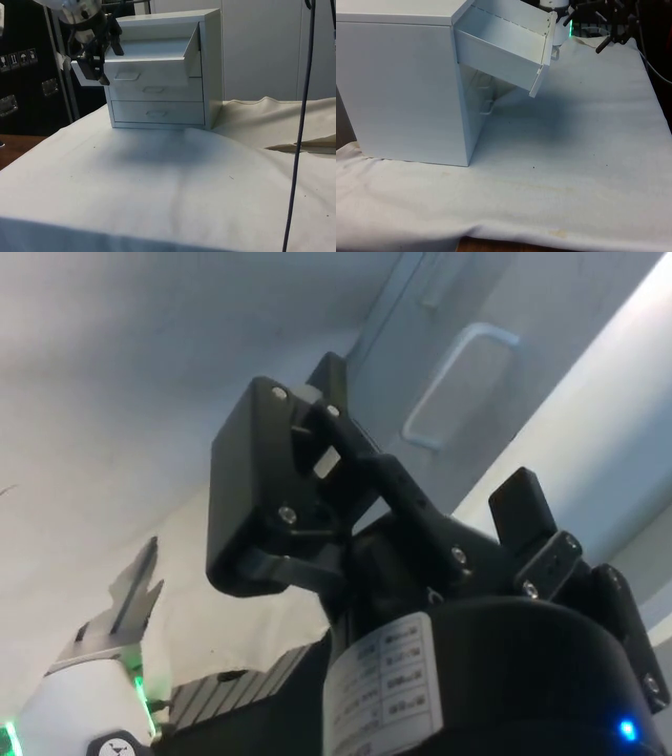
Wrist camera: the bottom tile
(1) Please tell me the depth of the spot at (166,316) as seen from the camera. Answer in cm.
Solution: It's about 45.5cm away.
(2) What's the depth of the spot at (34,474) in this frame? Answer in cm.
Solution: I'd estimate 49.4cm.
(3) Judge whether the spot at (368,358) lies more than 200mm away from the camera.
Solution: yes
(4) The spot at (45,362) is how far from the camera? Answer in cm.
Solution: Around 42.9cm.
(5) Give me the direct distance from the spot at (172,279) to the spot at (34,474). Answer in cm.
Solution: approx 18.5cm
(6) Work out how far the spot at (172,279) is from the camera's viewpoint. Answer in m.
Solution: Approximately 0.436m.
